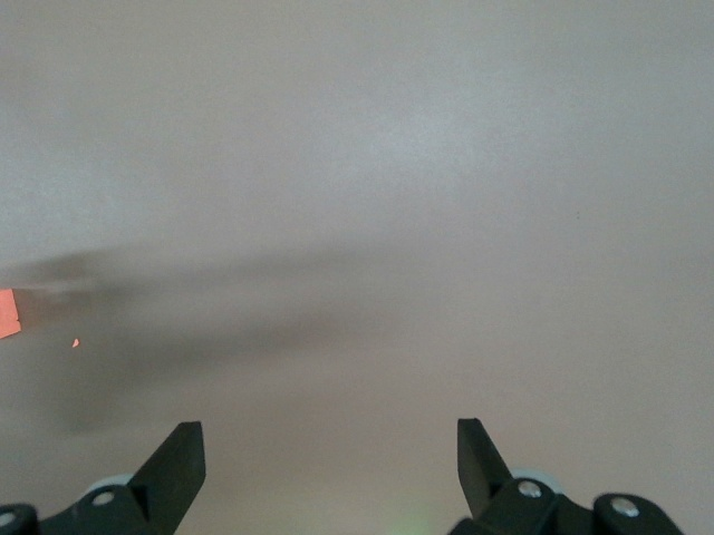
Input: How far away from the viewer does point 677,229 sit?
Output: Maybe 59.6 cm.
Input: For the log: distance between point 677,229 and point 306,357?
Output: Roughly 55.4 cm.
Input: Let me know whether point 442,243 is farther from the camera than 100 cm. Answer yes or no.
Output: No.
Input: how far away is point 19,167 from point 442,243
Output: That's roughly 59.0 cm.
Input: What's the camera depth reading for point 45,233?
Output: Point 45,233 sits about 60.2 cm away.
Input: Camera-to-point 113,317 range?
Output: That's 62.3 cm.
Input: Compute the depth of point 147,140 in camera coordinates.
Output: 57.9 cm.
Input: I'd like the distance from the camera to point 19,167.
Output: Maybe 58.6 cm.
